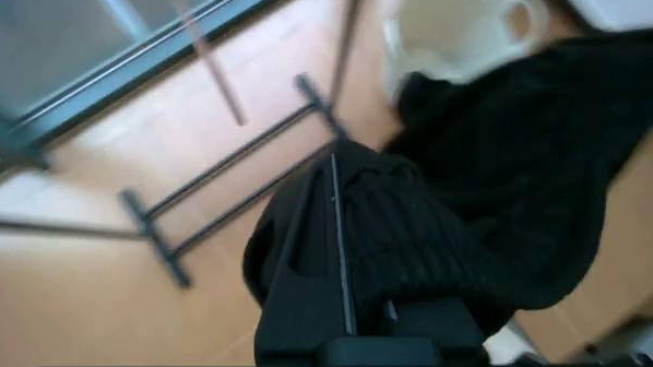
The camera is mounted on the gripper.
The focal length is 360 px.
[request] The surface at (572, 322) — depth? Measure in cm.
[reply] 121.2 cm
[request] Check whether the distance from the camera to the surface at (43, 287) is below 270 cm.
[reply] Yes
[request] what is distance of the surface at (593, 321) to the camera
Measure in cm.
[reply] 121.8 cm
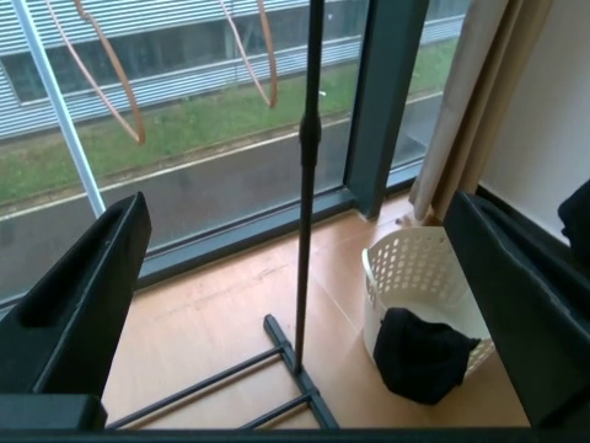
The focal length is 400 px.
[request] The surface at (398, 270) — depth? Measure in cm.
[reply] 121.8 cm
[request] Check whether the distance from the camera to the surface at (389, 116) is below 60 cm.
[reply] No
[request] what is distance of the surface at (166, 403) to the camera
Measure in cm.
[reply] 102.8 cm
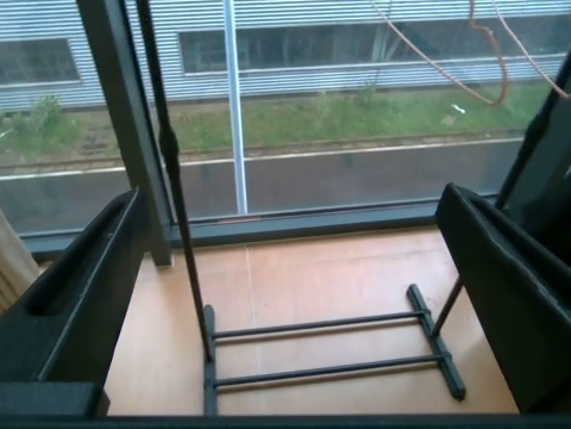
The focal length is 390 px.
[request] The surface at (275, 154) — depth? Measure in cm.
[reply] 135.0 cm
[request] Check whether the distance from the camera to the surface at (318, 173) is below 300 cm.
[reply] Yes
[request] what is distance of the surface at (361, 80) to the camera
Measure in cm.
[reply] 121.3 cm
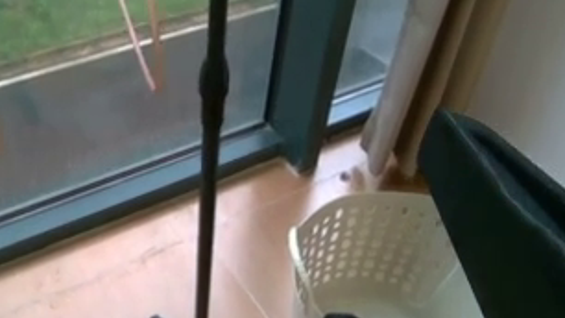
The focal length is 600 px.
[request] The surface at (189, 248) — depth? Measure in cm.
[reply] 137.6 cm
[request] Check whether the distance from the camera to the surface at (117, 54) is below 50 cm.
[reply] No
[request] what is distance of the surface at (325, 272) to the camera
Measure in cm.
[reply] 129.3 cm
